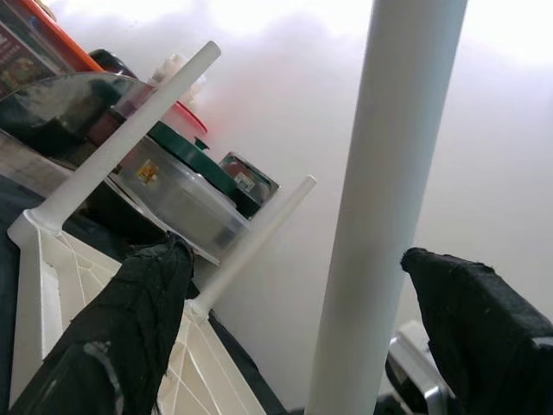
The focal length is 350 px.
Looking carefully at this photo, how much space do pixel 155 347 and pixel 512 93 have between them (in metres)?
1.014

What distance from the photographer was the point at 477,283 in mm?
73

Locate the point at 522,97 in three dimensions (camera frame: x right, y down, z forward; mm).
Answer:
(574, -264, 830)

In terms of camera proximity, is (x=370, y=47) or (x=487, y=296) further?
(x=370, y=47)

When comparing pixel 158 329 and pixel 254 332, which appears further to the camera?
pixel 254 332

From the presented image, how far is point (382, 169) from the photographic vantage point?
0.332 ft

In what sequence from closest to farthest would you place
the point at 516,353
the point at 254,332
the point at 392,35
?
the point at 516,353
the point at 392,35
the point at 254,332

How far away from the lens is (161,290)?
7.8 cm

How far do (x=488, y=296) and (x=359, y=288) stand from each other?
0.042m

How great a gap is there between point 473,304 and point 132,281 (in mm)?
70

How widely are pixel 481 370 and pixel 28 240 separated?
1.832 ft

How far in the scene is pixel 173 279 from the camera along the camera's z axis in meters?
0.085

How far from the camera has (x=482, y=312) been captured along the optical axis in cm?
7.0

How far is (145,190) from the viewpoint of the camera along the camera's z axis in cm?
87.9

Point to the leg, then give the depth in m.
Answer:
(389, 200), 0.102 m

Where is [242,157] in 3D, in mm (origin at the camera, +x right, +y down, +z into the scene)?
(-118, -166, 1154)

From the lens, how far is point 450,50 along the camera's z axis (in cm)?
9.8

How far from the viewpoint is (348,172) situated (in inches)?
4.44
